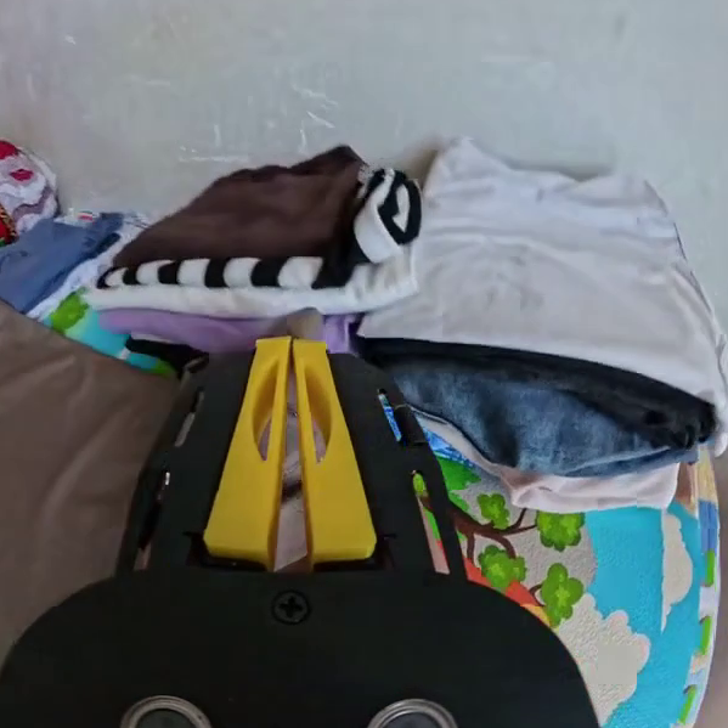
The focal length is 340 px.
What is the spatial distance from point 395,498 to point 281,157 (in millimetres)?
558

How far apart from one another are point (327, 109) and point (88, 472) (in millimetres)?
549

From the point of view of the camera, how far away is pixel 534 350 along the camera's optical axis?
0.690 feet

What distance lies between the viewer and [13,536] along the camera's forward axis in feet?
0.620

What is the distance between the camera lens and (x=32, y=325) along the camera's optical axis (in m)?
0.359

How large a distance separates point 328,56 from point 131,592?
1.794 feet

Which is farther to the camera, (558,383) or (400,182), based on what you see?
(400,182)

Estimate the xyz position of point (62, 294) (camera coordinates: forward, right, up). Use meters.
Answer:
(0.425, -0.508, 0.116)

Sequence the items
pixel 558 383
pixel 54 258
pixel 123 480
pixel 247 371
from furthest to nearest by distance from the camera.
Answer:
pixel 54 258 → pixel 123 480 → pixel 558 383 → pixel 247 371

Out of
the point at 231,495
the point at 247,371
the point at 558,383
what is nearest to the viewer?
the point at 231,495

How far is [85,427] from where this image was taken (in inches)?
11.33

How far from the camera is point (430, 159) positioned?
431 mm

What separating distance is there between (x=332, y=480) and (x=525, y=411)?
0.636 feet

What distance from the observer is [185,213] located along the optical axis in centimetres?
38.1

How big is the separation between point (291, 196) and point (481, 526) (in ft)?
1.291

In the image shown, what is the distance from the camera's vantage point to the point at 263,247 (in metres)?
0.296

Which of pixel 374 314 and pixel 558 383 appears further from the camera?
pixel 374 314

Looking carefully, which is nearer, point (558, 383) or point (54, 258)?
point (558, 383)

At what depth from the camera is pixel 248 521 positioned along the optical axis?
0.203ft

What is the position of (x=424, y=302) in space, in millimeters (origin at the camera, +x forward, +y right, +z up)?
(259, 47, 46)

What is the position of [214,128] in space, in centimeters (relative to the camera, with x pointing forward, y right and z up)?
(45.6, -23.6, 40.2)

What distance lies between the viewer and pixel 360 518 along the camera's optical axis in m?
0.067

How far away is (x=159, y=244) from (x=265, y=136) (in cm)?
26.9
